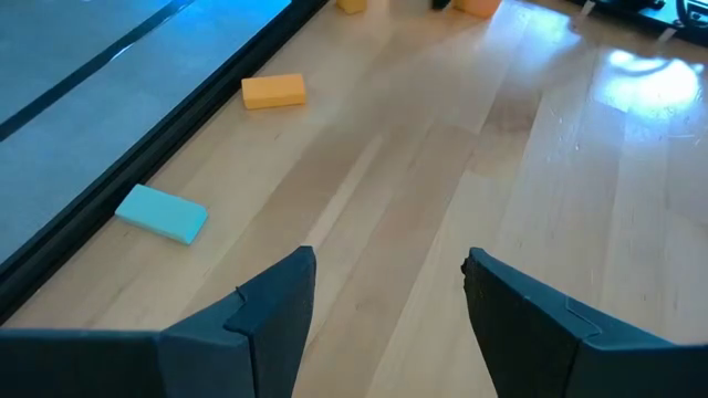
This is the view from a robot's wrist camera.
Which side of the teal block at [163, 212] is the inner side, facing the orange block at [272, 91], in the image, left or right?

right

Suppose the image is mirrored across its horizontal midline. Is the teal block at [163, 212] then left or right of centre?

left

Scanning the image from right to left, would you reach the orange block at [272, 91] after or before the gripper?

after

